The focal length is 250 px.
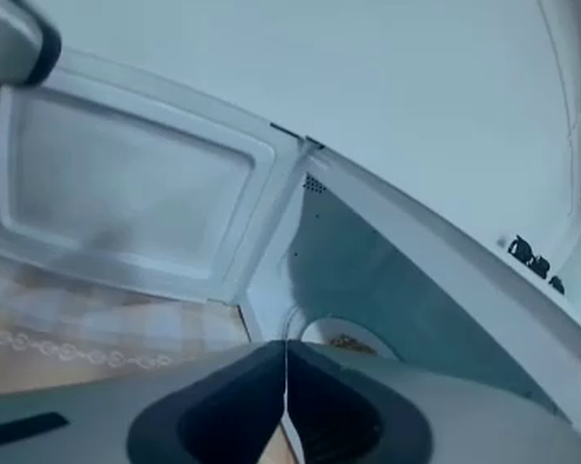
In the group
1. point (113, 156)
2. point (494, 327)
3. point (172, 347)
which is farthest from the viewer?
point (172, 347)

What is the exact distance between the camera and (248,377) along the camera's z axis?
0.271 feet

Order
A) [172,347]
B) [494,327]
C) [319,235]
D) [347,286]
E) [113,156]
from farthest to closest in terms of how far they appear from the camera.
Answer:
[347,286]
[319,235]
[172,347]
[113,156]
[494,327]

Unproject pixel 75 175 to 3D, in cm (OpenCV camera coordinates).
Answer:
(-21.8, -5.5, 20.2)

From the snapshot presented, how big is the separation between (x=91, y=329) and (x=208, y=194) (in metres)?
0.197

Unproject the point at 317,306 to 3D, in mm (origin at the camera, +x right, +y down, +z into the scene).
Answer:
(41, 112, 368)

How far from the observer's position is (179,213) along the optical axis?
0.852 feet

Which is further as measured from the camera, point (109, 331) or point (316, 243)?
point (316, 243)

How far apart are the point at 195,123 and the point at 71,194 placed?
154 mm

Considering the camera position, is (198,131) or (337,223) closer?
(198,131)

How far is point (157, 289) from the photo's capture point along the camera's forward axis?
287 mm

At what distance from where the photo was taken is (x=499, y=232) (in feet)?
4.899

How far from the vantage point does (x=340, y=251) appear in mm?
390

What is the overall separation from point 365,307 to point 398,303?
0.057 m

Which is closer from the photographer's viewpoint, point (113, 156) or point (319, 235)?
point (113, 156)

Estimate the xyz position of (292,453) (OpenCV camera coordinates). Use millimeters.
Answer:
(3, 231, 213)

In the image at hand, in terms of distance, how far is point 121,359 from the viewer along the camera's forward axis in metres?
0.212

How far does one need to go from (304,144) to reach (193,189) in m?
0.125

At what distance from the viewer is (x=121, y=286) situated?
0.268m

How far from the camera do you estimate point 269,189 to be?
0.871ft

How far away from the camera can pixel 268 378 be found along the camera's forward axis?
0.093m

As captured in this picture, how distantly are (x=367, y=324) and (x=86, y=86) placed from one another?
1.532ft

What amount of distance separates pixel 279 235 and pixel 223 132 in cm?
13.4
